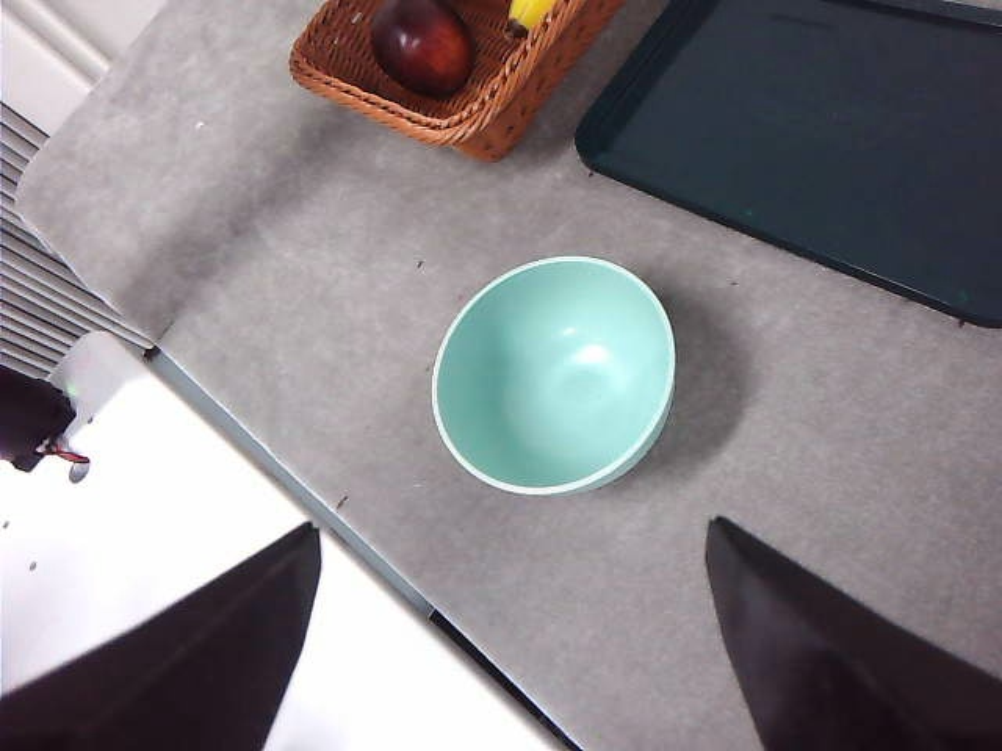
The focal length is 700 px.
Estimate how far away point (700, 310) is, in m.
0.371
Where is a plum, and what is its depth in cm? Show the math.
Position in the image: (420, 43)
Opposite edges: (373, 50), (475, 50)
Size in the image = 475 - 373 = 102 px
Physical size ≈ 6.8 cm
Depth = focal length × physical size / size in the image = 700 × 6.8 / 102 = 46.7 cm
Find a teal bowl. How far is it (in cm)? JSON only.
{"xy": [551, 376], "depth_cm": 37.6}
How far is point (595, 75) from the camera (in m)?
0.459
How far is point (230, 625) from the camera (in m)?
0.090
